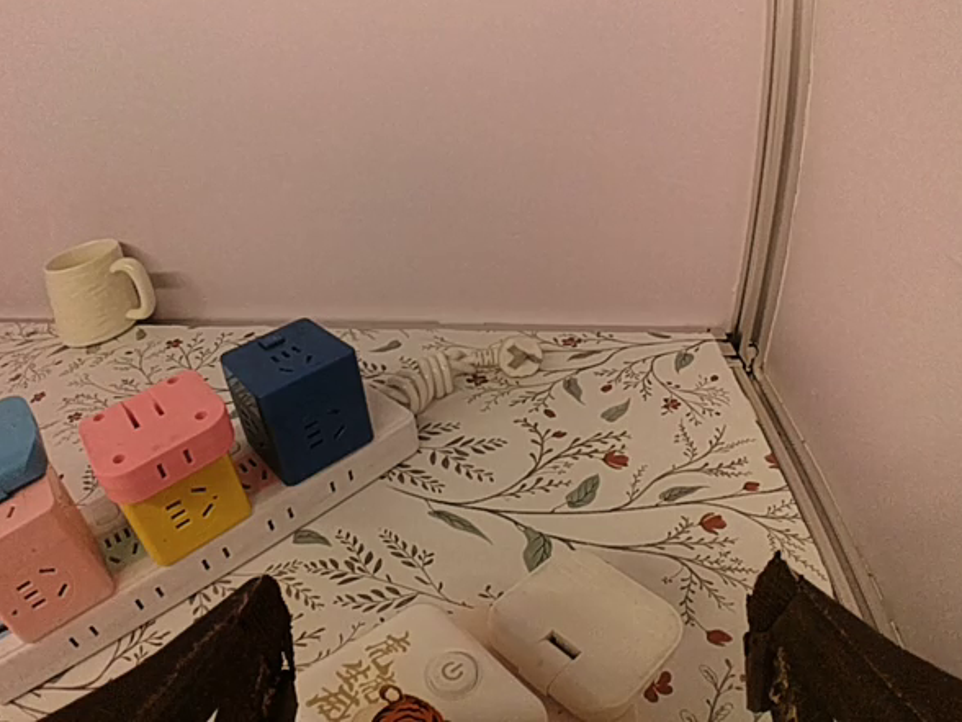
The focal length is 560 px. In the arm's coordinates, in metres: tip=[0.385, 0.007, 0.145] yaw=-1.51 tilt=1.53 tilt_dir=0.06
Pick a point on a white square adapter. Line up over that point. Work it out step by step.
White square adapter: pixel (581, 631)
Spot straight below the gripper: (521, 719)
Gap right in the image: about 0.023 m
Gap up in the image: about 0.053 m
Image right, in the arm's axes = (cos(yaw), sin(yaw)) = (cos(-1.51), sin(-1.51)) = (0.061, -0.998)
Image up, in the arm's axes = (-sin(yaw), cos(yaw)) = (0.998, 0.061)
Move = gap right * image right + gap up * image up = 0.023 * (0.061, -0.998) + 0.053 * (0.998, 0.061) = (0.054, -0.020) m
Goal = tip + move = (0.385, 0.007) + (0.054, -0.020) = (0.439, -0.013) m
Distance to move = sqrt(0.054^2 + (-0.020)^2) = 0.058 m
Already lined up (within 0.02 m)? 0.058 >= 0.02, so no
